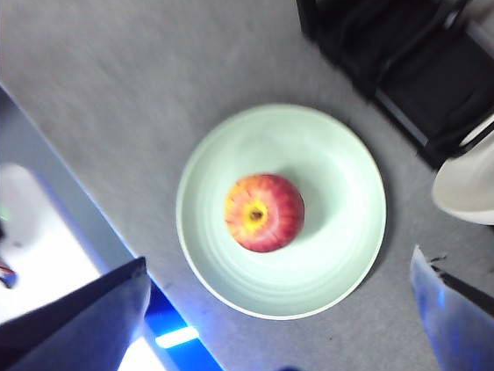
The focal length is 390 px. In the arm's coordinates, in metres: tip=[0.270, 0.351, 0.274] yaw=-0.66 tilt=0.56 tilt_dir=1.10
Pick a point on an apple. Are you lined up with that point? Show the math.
Apple: pixel (263, 214)
Where the gripper would land: (311, 266)
Error right in the image ≈ -0.037 m
Error up in the image ≈ 0.042 m
Image right, in the arm's axes = (cos(yaw), sin(yaw)) = (cos(-0.66), sin(-0.66)) = (0.790, -0.613)
Image up, in the arm's axes = (-sin(yaw), cos(yaw)) = (0.613, 0.790)
Move = error right × image right + error up × image up = -0.037 × (0.790, -0.613) + 0.042 × (0.613, 0.790) = (-0.003, 0.056) m
Target = tip + move = (0.270, 0.351) + (-0.003, 0.056) = (0.267, 0.407) m
Length of the move = √((-0.003)² + 0.056²) = 0.056 m
Lined up (within 0.02 m)? 0.056 ≥ 0.02, so no
